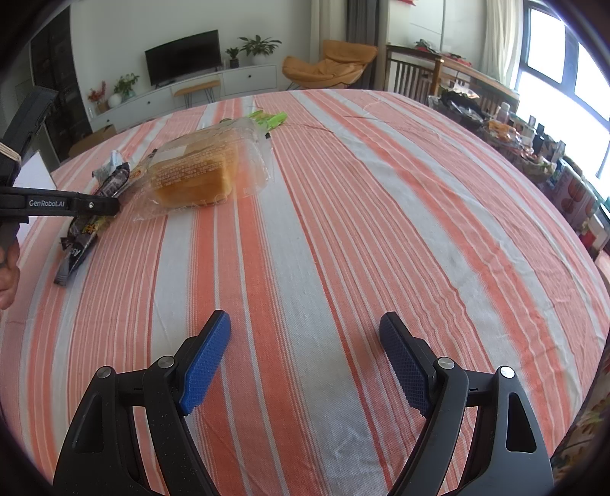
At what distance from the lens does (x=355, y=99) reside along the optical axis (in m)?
0.413

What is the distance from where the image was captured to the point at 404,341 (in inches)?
3.28

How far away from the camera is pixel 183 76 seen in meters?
1.858

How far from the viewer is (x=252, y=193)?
0.632ft

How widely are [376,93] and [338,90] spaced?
0.096 m

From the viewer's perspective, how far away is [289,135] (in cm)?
27.2

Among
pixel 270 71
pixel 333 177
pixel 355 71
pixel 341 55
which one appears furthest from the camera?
pixel 270 71

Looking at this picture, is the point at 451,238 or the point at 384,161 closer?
the point at 451,238

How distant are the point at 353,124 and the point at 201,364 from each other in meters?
0.340

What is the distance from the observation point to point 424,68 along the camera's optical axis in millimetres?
1217

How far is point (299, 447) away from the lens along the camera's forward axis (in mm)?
79

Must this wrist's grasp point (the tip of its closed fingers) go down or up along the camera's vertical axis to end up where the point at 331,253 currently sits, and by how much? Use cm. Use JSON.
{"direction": "up", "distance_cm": 3.6}

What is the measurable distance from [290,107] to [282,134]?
0.135m

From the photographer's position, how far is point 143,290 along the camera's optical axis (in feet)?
0.429

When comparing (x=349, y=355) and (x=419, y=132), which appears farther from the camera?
(x=419, y=132)

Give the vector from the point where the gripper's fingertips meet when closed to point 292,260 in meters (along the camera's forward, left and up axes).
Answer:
(0.018, 0.007, 0.032)

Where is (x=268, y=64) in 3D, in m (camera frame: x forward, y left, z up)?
(1.937, 0.360, 2.040)

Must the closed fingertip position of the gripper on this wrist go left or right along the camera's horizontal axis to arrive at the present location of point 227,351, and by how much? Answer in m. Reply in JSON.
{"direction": "left", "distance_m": 0.039}

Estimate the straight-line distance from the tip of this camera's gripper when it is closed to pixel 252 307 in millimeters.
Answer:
29

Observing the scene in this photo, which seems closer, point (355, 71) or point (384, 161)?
point (384, 161)

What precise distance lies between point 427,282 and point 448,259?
30 millimetres

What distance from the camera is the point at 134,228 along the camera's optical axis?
0.170 metres

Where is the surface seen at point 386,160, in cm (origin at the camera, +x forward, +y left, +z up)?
(22.9, -9.2, 9.9)

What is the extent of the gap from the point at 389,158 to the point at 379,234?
12.6 centimetres

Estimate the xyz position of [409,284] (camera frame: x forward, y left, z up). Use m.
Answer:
(0.133, -0.066, -0.020)

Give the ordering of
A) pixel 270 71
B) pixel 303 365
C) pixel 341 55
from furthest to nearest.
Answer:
pixel 270 71 > pixel 341 55 > pixel 303 365
